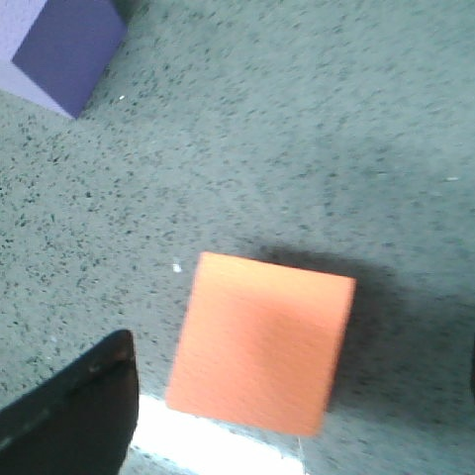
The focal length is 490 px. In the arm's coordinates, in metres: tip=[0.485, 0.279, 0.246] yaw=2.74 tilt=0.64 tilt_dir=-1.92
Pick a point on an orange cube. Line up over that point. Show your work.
Orange cube: at (263, 331)
Where the gripper would land: (315, 362)
Error right in the image ≈ -0.018 m
Error up in the image ≈ 0.012 m
Image right, in the arm's axes = (cos(yaw), sin(yaw)) = (cos(2.74), sin(2.74)) = (-0.920, 0.391)
Image up, in the arm's axes = (-sin(yaw), cos(yaw)) = (-0.391, -0.920)
Move = error right × image right + error up × image up = -0.018 × (-0.920, 0.391) + 0.012 × (-0.391, -0.920) = (0.012, -0.018) m
New position = tip + move = (0.485, 0.279) + (0.012, -0.018) = (0.497, 0.261) m
Distance to move = √(0.012² + (-0.018)²) = 0.022 m
Lined up to begin with (within 0.02 m)? 0.022 ≥ 0.02, so no
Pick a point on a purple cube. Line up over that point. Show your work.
Purple cube: at (47, 48)
Where the gripper would land: (315, 362)
Error right in the image ≈ -0.116 m
Error up in the image ≈ 0.139 m
Image right, in the arm's axes = (cos(yaw), sin(yaw)) = (cos(2.74), sin(2.74)) = (-0.920, 0.391)
Image up, in the arm's axes = (-sin(yaw), cos(yaw)) = (-0.391, -0.920)
Move = error right × image right + error up × image up = -0.116 × (-0.920, 0.391) + 0.139 × (-0.391, -0.920) = (0.052, -0.173) m
New position = tip + move = (0.485, 0.279) + (0.052, -0.173) = (0.537, 0.106) m
Distance to move = √(0.052² + (-0.173)²) = 0.181 m
Lined up to begin with (within 0.02 m)? 0.181 ≥ 0.02, so no
